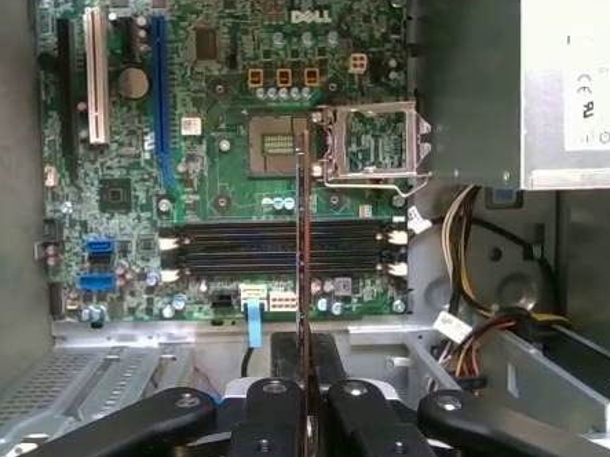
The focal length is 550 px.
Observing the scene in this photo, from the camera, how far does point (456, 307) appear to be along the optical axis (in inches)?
14.88

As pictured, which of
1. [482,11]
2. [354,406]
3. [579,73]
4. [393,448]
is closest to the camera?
[393,448]

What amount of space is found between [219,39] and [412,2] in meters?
0.131

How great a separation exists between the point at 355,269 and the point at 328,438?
254mm

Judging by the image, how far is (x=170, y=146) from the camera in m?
0.352

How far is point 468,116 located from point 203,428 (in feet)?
0.744

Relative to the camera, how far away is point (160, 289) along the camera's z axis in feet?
1.197

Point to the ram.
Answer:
(302, 215)

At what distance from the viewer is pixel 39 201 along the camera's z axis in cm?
34.8

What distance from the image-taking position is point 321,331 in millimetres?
388

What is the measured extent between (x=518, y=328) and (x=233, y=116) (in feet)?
0.724

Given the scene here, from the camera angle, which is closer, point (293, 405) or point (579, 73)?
point (293, 405)

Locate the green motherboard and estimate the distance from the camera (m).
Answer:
[223,106], 0.355 m

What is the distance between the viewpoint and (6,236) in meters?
0.306

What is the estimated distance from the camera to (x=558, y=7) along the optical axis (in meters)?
0.223

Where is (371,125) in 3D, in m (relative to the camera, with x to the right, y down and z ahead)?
(0.043, -0.068, 0.364)

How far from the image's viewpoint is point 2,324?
300 mm

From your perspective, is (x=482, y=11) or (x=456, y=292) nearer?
(x=482, y=11)

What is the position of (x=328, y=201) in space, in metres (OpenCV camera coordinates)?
(0.015, -0.018, 0.368)
